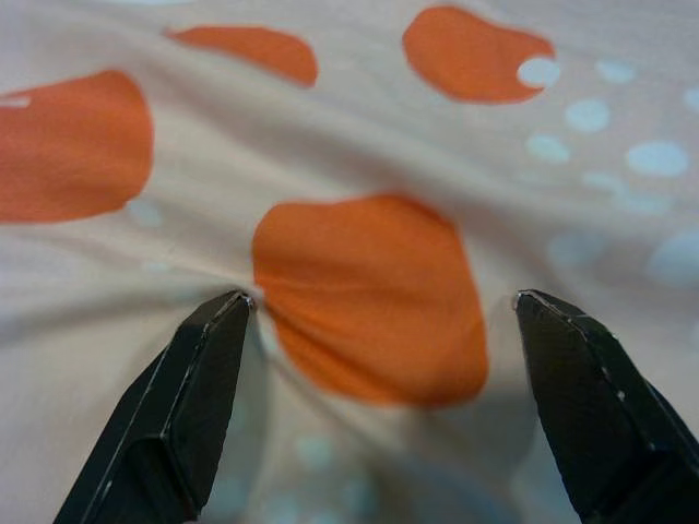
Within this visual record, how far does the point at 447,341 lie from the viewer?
0.108 meters

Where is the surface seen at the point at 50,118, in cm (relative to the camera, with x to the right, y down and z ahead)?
(-7.6, -3.5, 11.0)

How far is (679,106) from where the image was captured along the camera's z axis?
4.93 inches

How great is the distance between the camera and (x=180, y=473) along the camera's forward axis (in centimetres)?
7.3

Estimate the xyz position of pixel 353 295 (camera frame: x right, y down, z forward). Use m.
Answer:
(-0.001, 0.008, 0.109)

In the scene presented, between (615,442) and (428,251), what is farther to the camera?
(428,251)

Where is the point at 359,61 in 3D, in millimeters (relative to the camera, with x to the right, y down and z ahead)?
(1, -54, 121)

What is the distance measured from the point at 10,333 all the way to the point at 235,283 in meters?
0.047

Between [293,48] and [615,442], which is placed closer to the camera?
[615,442]

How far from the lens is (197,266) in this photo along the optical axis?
0.110 m

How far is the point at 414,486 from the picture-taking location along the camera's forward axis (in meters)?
0.105

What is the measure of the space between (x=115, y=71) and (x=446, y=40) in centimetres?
9.0

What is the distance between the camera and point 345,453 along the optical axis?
107 millimetres

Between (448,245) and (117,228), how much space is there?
0.079 meters

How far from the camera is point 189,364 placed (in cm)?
8.0

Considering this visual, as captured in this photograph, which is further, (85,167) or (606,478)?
(85,167)

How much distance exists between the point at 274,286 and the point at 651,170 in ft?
0.342

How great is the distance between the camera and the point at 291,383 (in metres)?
0.110

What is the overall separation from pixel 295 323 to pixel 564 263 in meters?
0.064

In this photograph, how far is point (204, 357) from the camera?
81 mm
